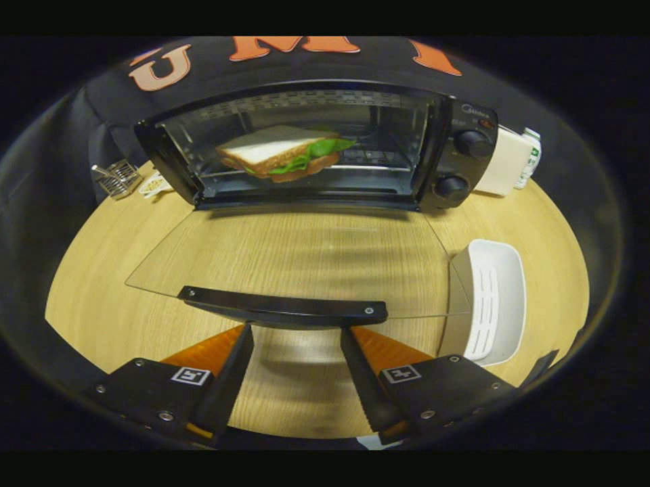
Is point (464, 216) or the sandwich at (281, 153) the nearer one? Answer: The sandwich at (281, 153), I think.
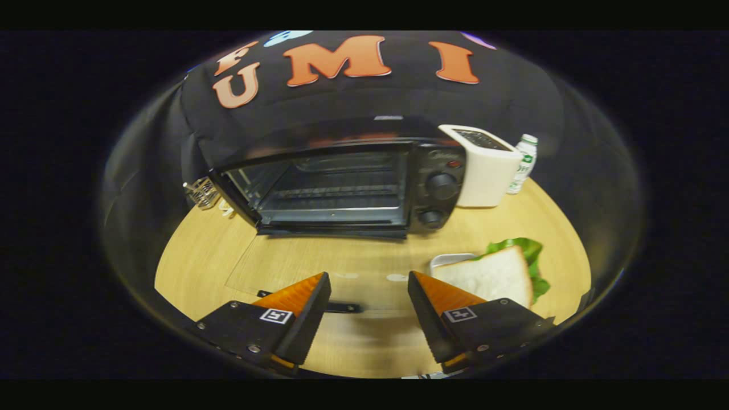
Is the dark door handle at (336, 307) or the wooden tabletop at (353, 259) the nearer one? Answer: The dark door handle, I think.
